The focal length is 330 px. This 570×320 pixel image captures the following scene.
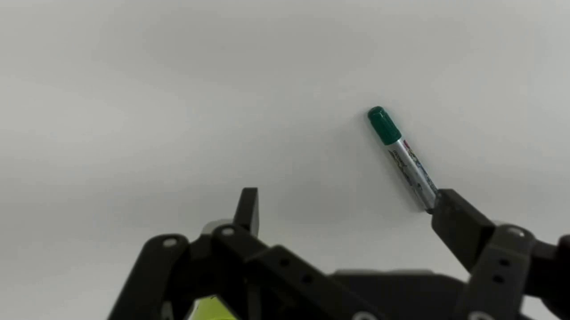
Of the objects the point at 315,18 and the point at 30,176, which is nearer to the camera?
the point at 315,18

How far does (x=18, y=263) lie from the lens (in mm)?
363

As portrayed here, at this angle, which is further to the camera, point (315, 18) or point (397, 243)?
point (397, 243)

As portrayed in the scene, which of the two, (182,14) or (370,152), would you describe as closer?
(182,14)

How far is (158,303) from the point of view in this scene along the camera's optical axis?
0.270 ft

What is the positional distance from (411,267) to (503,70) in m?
0.21

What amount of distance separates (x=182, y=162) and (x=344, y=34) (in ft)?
0.62

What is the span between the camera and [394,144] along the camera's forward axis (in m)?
0.29

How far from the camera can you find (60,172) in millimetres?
323

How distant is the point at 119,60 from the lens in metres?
0.28

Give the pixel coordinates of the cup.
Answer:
(213, 311)

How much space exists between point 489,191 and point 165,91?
318 mm

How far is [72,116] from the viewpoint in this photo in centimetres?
30.4

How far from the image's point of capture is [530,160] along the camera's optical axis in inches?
11.94

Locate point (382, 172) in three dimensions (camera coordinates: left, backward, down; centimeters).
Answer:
(-9.1, -31.2, 1.1)

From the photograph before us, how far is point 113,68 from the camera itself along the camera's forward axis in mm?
288

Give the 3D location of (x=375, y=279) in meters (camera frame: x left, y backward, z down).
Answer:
(-0.026, -0.094, 0.034)

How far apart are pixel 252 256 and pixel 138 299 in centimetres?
3.1

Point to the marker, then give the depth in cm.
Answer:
(407,165), 29.9 cm
